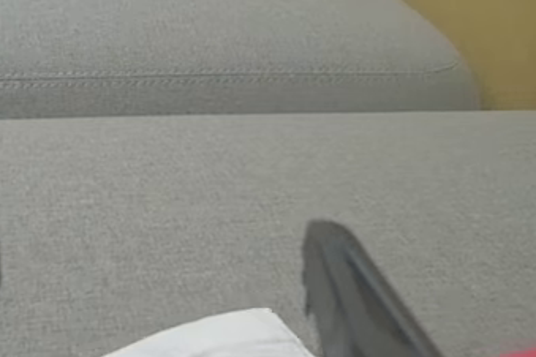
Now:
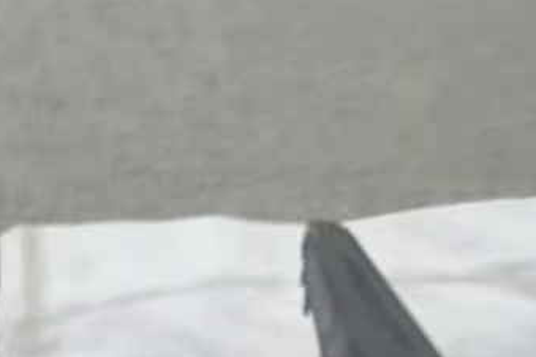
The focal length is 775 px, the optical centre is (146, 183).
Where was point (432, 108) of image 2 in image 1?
[246, 286]
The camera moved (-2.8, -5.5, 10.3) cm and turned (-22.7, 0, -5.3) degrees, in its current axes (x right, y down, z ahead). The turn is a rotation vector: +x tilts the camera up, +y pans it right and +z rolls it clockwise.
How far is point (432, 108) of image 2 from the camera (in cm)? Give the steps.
In image 1: (246, 286)
Lens distortion: small
With the camera's turn undone = (246, 286) rotated by (22.7, 0, 5.3) degrees = (253, -17)
Disparity in x = 253 - 432 = -179 px
Pixels from centre = 253 - 146 = 107 px
Depth = (focal length × move right - pixels from centre × move ahead) / disparity = (775 × (-2.8) - 107 × 10.3) / (-179) = (-2170 - 1102.1) / (-179) = -3272.1 / (-179) = 18.3 cm
